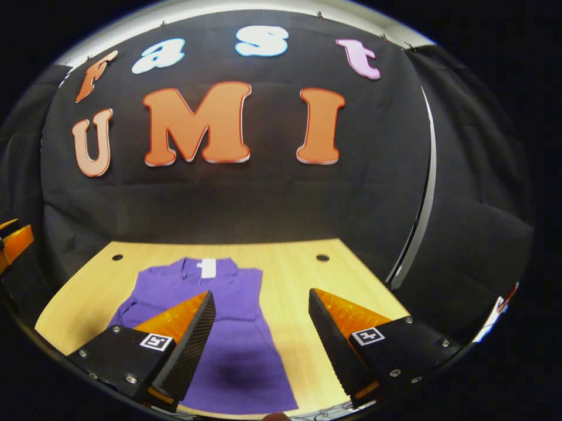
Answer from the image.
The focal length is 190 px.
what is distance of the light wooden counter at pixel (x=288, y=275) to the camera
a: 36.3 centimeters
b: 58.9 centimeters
b
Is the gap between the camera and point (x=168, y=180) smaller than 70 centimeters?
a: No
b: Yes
b
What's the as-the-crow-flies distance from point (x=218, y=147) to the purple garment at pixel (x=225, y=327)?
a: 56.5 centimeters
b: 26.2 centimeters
a
